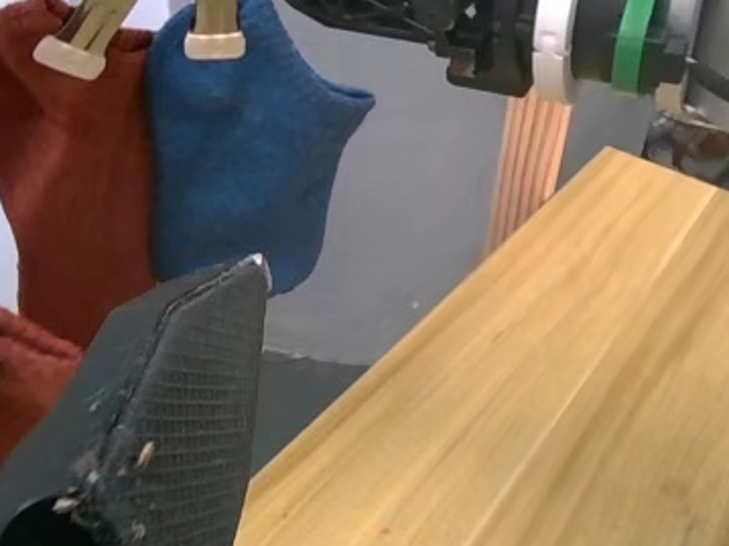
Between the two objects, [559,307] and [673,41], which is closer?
[673,41]

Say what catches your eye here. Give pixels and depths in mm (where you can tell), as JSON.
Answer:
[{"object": "rust-red sock", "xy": [53, 177]}, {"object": "blue sock", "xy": [246, 141], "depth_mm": 296}]

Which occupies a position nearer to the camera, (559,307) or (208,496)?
(208,496)

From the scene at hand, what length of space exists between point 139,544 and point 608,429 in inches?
14.69

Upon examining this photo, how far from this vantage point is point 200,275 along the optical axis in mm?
101

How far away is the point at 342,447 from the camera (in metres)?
0.395

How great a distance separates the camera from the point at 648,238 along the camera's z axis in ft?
1.744

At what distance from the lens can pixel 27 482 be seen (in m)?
0.068

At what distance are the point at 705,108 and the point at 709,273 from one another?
0.984ft

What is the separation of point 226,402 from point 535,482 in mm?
318

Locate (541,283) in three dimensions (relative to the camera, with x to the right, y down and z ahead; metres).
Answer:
(0.112, 0.006, 0.496)

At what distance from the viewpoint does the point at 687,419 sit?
16.33 inches

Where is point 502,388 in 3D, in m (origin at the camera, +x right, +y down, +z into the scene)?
(0.075, 0.061, 0.427)

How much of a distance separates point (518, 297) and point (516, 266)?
0.028 m

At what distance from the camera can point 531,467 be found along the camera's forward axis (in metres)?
0.389

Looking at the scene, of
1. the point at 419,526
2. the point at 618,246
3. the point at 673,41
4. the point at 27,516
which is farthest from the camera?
the point at 618,246

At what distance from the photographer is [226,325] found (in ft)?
0.313

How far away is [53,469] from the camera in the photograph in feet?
0.224
